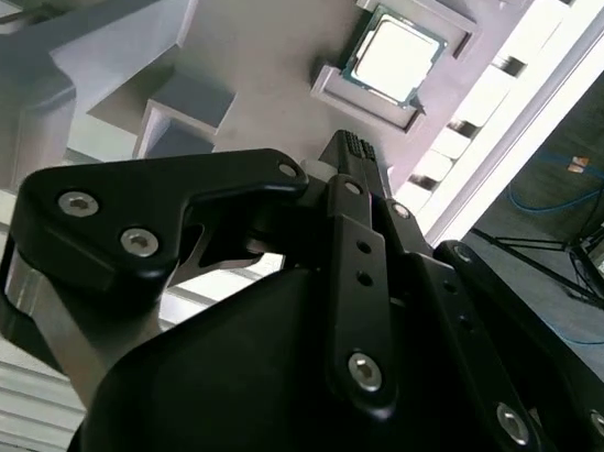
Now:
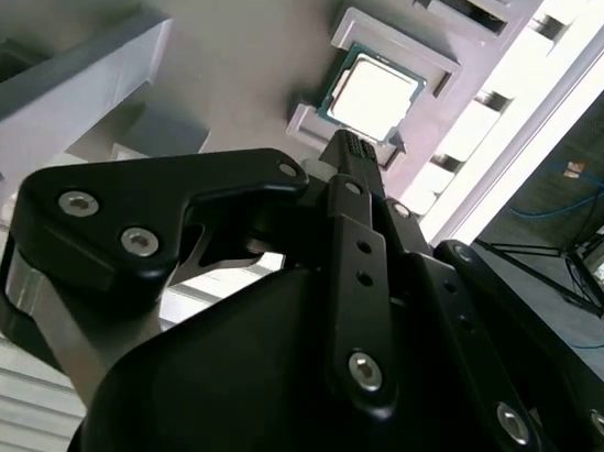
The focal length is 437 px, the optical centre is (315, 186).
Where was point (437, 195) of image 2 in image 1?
[453, 161]
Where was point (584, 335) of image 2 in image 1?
[588, 331]
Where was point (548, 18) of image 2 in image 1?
out of view
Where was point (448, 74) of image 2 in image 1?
[468, 34]
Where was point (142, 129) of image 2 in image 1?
[173, 88]
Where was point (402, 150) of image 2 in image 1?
[422, 112]
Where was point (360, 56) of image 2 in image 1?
[384, 17]
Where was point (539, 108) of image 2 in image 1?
[554, 73]
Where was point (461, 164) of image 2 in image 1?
[477, 130]
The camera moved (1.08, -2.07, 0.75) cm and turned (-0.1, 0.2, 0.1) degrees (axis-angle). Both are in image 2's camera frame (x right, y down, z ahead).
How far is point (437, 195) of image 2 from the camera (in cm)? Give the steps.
In image 1: (453, 161)
Lens distortion: small
Without the rotation = (453, 161) rotated by (0.1, -0.2, -0.1) degrees = (451, 160)
Shift in y = 160 − 195 = -35 px
Pixels from centre = 160 − 186 = -26 px
Depth = (focal length × move down − pixels from centre × move ahead) / shift = (437 × (-2.07) − (-26) × 0.75) / (-35) = (-904.59 − (-19.5)) / (-35) = -885.09 / (-35) = 25.3 cm
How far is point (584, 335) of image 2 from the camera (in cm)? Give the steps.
In image 1: (588, 331)
Lens distortion: small
Without the rotation = (588, 331) rotated by (0.1, -0.2, -0.1) degrees = (586, 329)
Shift in y = 329 − 335 = -6 px, too small to triangulate
Depth by eye ≈ 155.7 cm
